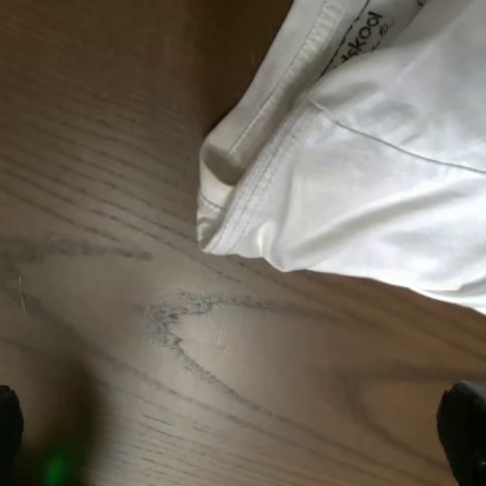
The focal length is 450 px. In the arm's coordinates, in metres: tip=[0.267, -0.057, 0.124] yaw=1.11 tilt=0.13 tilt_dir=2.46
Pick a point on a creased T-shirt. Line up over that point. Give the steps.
Creased T-shirt: pixel (435, 156)
Where the gripper would land: (223, 240)
Error right in the image ≈ 0.090 m
Error up in the image ≈ 0.039 m
Image right, in the arm's axes = (cos(yaw), sin(yaw)) = (cos(1.11), sin(1.11)) = (0.445, 0.896)
Image up, in the arm's axes = (-sin(yaw), cos(yaw)) = (-0.896, 0.445)
Move = error right · image right + error up · image up = 0.090 · (0.445, 0.896) + 0.039 · (-0.896, 0.445) = (0.005, 0.098) m
Goal = tip + move = (0.267, -0.057) + (0.005, 0.098) = (0.272, 0.041) m
Length of the move = √(0.005² + 0.098²) = 0.098 m
Lined up to begin with (within 0.02 m)? 0.098 ≥ 0.02, so no
